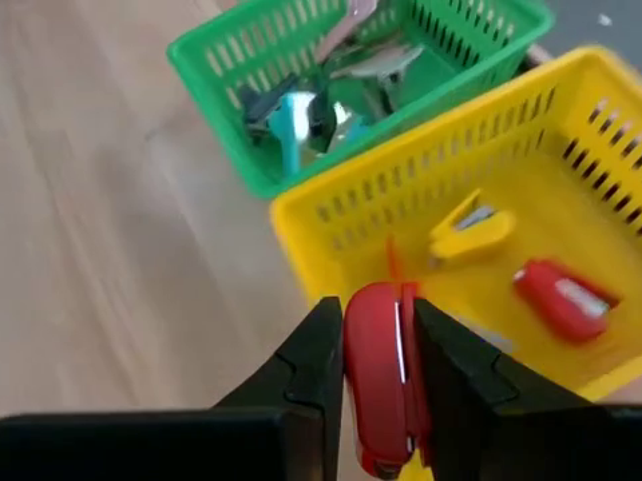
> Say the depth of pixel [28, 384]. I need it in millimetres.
Roughly 227mm from the viewpoint.
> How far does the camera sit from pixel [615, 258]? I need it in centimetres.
18.8cm from the camera.
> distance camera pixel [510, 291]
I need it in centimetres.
Roughly 19.4cm.
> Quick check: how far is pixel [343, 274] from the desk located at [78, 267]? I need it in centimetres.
Around 15.3cm, point to point.
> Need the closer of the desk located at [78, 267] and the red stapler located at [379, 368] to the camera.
The closer one is the red stapler.
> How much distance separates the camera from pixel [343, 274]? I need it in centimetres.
It's about 21.2cm away.
